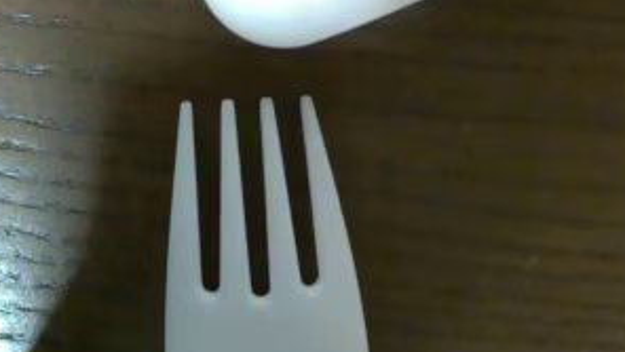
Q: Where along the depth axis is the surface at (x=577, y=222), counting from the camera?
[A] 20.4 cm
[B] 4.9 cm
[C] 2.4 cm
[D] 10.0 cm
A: D
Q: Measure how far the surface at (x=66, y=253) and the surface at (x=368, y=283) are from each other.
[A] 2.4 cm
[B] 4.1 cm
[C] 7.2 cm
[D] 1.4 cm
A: B
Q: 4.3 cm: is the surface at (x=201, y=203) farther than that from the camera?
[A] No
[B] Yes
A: B
